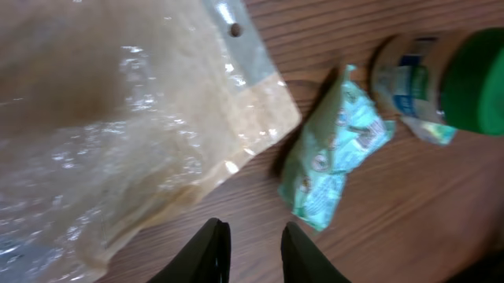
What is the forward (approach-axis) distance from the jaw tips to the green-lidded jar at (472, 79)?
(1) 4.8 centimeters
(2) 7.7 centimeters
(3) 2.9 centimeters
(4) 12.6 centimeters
2
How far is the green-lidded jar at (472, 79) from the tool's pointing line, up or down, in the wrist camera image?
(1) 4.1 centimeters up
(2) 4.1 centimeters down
1
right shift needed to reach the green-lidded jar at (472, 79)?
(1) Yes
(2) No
1
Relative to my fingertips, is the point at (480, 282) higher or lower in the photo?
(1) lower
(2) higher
1
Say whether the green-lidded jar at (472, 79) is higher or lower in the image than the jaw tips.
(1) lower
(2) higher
2
